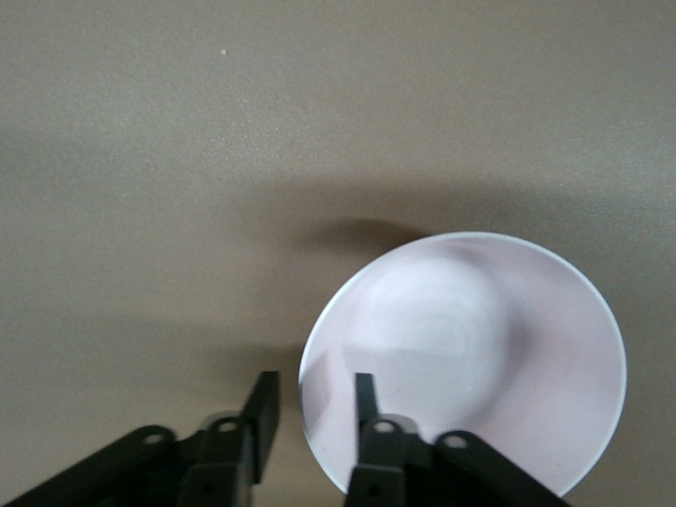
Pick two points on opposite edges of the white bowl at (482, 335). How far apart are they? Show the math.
Actual size ≈ 12.1 cm
Opposite edges: (302, 359), (626, 365)
Size in pixels = √((626 - 302)² + (365 - 359)²) = 324 px
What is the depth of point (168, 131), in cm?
17.5
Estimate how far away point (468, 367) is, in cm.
19.5
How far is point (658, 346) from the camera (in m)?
0.196
